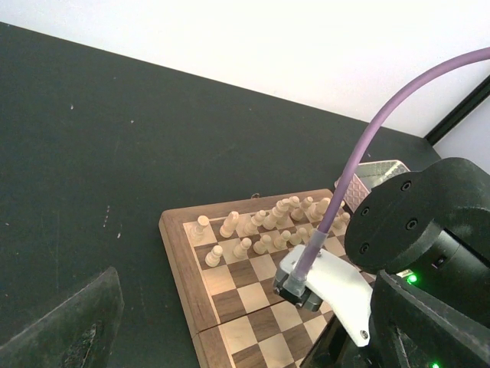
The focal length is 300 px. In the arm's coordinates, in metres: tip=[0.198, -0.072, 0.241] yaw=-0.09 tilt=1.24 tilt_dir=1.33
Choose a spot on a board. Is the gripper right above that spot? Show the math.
Board: at (242, 325)
Going straight down, the gripper lands: below the picture
Gap right in the picture ≈ 0.081 m
Gap up in the picture ≈ 0.068 m
Picture right, in the arm's axes = (cos(yaw), sin(yaw)) = (cos(-0.09), sin(-0.09)) = (0.996, -0.090)
Picture up, in the arm's axes = (-sin(yaw), cos(yaw)) = (0.090, 0.996)
Move = gap right * picture right + gap up * picture up = 0.081 * (0.996, -0.090) + 0.068 * (0.090, 0.996) = (0.087, 0.060) m
Goal = tip + move = (0.198, -0.072) + (0.087, 0.060) = (0.285, -0.012) m
Distance to move = sqrt(0.087^2 + 0.060^2) = 0.106 m
Lined up (within 0.02 m)? 0.106 >= 0.02, so no
